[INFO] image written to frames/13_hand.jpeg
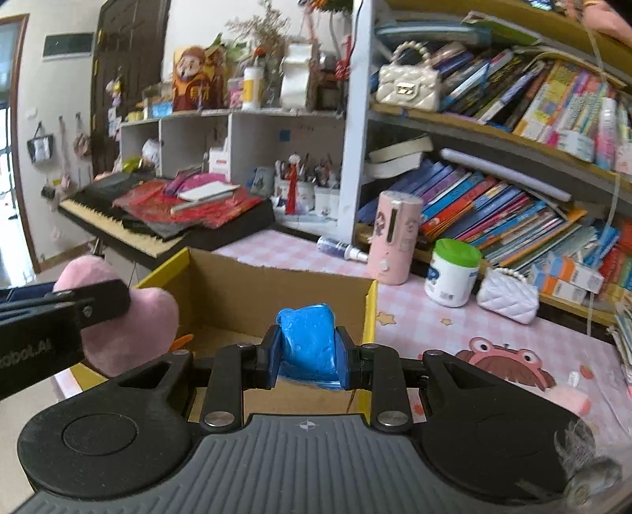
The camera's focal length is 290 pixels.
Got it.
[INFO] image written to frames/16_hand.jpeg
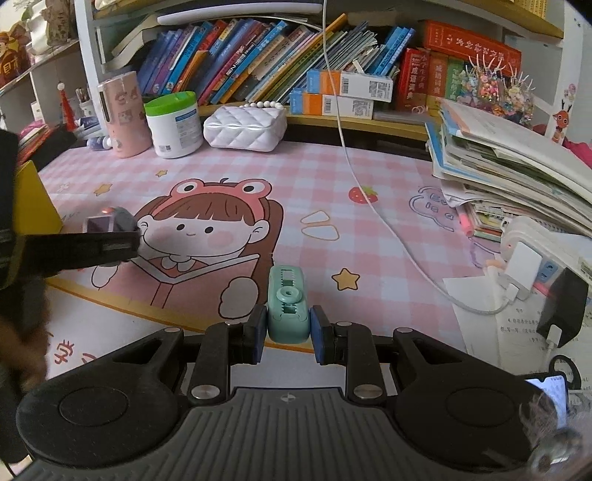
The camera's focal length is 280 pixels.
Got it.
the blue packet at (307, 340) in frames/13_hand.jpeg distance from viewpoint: 13.4 centimeters.
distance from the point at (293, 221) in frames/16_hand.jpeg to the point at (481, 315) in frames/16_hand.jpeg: 22.0 centimeters.
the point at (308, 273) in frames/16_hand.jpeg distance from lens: 25.2 centimeters.
